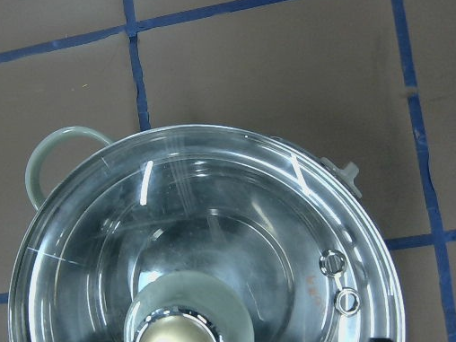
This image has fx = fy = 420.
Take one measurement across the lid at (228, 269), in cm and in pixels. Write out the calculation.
Real size ≈ 23.4 cm
Endpoints: (14, 269), (393, 269)
Apparent size = 393 - 14 = 379 px
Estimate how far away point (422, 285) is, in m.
0.36
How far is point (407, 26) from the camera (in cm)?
36.7
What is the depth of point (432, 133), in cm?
36.3
